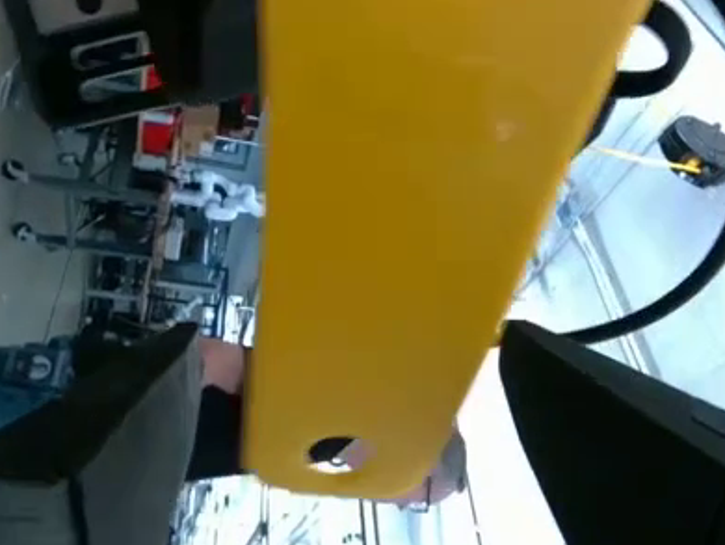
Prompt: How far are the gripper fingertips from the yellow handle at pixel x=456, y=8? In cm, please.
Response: 6.6

